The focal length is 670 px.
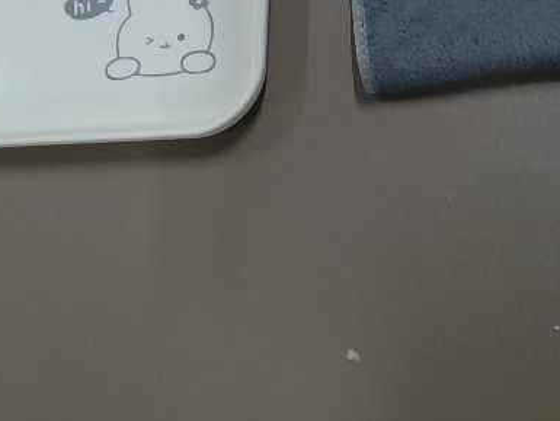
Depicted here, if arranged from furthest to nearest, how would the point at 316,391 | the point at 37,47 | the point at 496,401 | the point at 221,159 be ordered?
1. the point at 37,47
2. the point at 221,159
3. the point at 316,391
4. the point at 496,401

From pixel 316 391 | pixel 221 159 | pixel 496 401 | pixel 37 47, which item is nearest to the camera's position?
pixel 496 401

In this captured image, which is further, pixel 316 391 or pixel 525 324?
pixel 316 391

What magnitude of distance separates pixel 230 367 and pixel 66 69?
0.588 ft

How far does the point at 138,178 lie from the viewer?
1.106 feet

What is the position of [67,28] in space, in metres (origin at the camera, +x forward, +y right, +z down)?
(0.367, -0.113, -0.097)

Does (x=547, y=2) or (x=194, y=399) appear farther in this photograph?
(x=194, y=399)

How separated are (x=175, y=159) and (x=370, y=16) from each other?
116 millimetres

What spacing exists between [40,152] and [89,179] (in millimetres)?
34

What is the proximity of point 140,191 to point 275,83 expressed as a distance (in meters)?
0.09

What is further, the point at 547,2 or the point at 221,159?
the point at 221,159

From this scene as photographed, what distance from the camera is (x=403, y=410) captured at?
0.914ft

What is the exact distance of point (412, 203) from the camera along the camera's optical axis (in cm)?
29.4

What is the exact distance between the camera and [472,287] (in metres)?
0.28

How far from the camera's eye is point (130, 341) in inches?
12.68

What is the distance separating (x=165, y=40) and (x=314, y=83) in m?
0.08

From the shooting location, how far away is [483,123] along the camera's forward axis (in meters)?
0.29

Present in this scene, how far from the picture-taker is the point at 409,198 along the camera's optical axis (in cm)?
29.4

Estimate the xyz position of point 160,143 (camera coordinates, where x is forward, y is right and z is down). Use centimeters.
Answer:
(33.7, -5.9, -3.3)

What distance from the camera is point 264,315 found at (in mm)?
305

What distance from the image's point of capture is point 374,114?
0.31 m

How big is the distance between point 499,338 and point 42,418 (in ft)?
0.70

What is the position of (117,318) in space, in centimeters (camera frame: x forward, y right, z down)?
(32.6, -7.7, 5.1)
